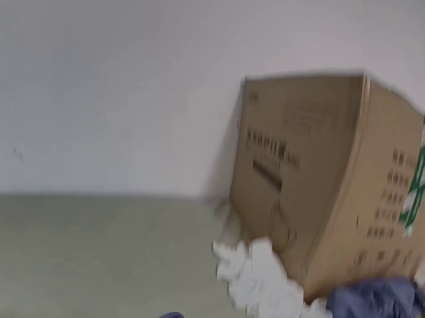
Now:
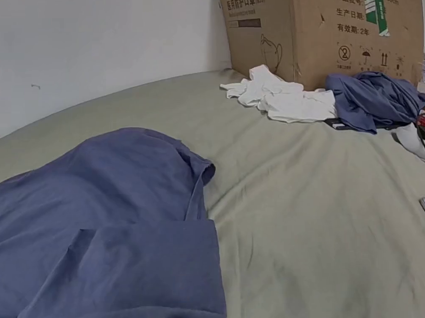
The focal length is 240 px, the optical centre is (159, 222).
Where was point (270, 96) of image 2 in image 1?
[264, 307]
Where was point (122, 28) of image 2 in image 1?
[127, 124]
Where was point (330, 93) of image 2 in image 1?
[329, 317]
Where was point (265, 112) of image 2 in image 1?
out of view
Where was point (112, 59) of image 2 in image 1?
[105, 156]
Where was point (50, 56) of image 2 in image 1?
[42, 129]
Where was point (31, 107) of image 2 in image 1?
[9, 175]
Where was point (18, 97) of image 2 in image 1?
out of view
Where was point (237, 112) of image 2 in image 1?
[220, 315]
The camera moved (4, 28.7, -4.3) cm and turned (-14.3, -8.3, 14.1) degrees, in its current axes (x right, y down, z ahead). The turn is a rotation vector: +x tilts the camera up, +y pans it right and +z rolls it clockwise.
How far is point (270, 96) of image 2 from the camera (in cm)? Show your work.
Same point in image 1: (264, 307)
Lens distortion: too large to triangulate
Depth by eye ≈ 45.9 cm
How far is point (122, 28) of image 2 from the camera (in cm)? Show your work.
Same point in image 1: (127, 124)
Lens distortion: too large to triangulate
Depth by eye ≈ 80.7 cm
